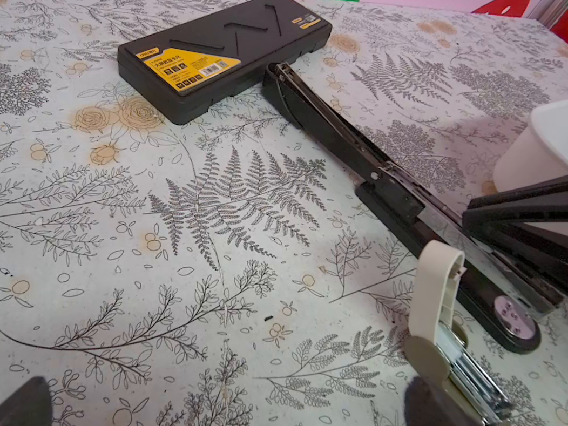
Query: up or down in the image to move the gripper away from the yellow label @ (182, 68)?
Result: down
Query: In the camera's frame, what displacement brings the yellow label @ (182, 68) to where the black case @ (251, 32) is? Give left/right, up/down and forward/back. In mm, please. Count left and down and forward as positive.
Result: [-64, -55, 63]
